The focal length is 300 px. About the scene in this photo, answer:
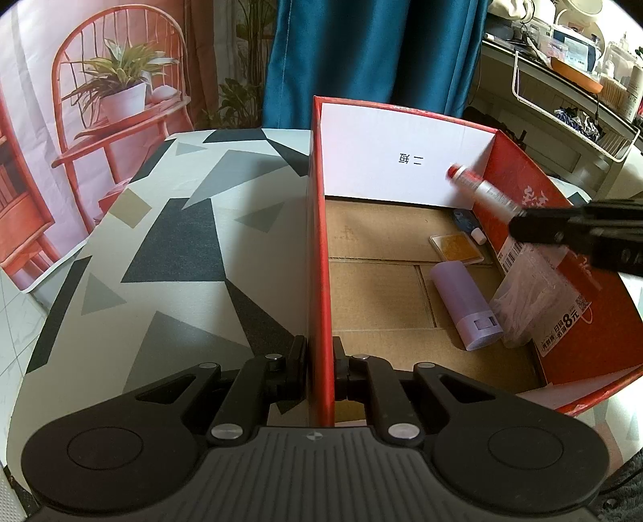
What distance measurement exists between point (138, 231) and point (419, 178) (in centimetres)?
31.4

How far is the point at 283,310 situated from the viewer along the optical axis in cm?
23.7

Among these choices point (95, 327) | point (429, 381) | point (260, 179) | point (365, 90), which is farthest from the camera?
point (365, 90)

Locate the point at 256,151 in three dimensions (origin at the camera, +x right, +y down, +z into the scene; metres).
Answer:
(-0.086, -0.174, 0.416)

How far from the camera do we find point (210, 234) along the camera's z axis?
291mm

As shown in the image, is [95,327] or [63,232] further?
[63,232]

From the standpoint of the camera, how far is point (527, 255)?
0.195 meters

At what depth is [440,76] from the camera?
50.5cm

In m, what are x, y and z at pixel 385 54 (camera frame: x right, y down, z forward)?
(0.143, -0.439, 0.488)

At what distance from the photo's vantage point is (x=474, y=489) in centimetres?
3.8

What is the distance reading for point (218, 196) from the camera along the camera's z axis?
337 mm

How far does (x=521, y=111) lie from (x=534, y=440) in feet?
3.837

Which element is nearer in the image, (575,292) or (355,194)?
(575,292)

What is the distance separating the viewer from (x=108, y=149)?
0.613m

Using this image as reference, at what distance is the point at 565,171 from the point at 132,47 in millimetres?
1448

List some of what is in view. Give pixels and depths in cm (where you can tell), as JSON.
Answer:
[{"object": "patterned tabletop", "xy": [161, 249], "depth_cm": 27.4}, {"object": "marker", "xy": [482, 191]}, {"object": "lilac tube", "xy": [466, 305], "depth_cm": 21.0}, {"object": "blue curtain", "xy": [370, 48], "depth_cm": 46.5}, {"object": "yellow flat case", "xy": [458, 249], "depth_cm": 29.1}, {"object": "red cardboard box", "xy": [320, 241]}]

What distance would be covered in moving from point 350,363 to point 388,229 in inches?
8.71

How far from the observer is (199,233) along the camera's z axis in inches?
11.47
